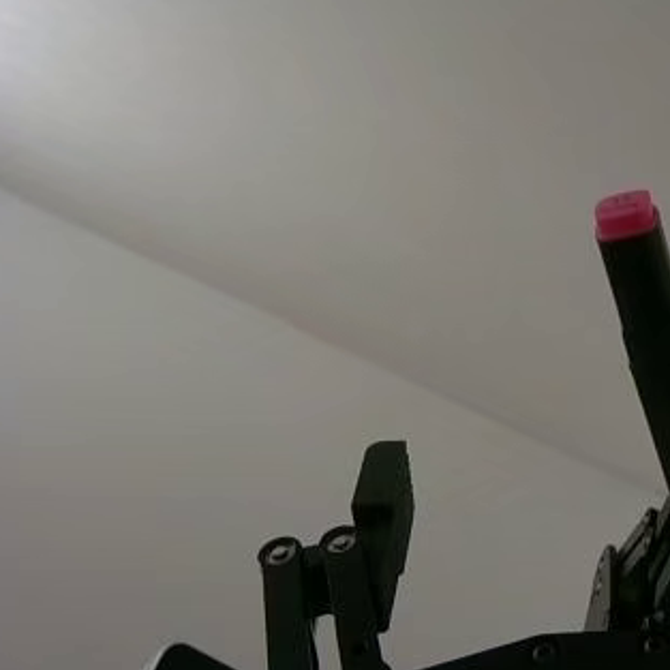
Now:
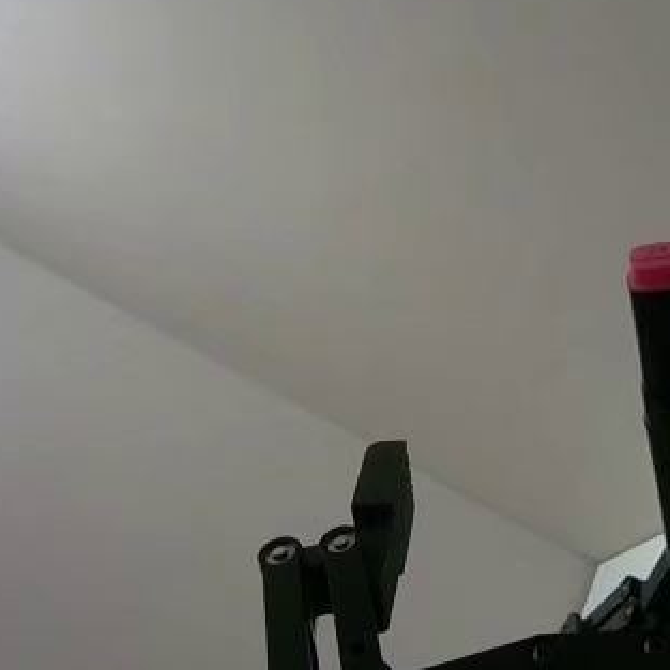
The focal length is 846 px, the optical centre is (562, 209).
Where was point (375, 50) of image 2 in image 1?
[407, 15]
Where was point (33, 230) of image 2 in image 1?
[123, 211]
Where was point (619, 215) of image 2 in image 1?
[658, 157]
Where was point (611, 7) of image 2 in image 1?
out of view
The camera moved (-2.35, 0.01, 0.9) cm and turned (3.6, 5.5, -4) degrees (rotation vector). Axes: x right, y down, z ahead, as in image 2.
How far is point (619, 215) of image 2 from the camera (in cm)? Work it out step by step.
In image 1: (658, 157)
Lens distortion: small
With the camera's turn undone = (658, 157) rotated by (-3.6, -5.5, 4) degrees = (578, 214)
Disparity in x = 578 − 619 = -41 px
Pixels from centre = 578 − 562 = 16 px
Depth = (focal length × move right − pixels from centre × move ahead) ÷ disparity = (846 × (-2.35) − 16 × 0.9) ÷ (-41) = (-1988.1 − 14.4) ÷ (-41) = -2002.5 ÷ (-41) = 48.8 cm
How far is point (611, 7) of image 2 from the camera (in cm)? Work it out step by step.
In image 1: out of view, so can't triangulate
Depth by eye ≈ 37.8 cm
